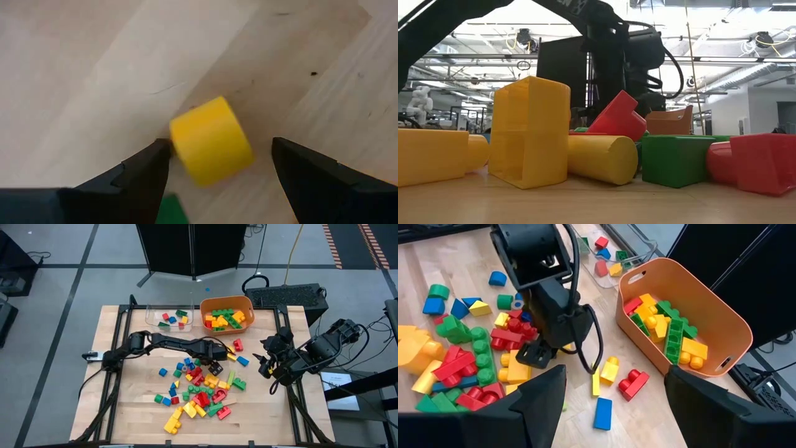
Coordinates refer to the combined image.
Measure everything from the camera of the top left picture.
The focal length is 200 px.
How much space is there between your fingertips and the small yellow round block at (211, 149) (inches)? 1
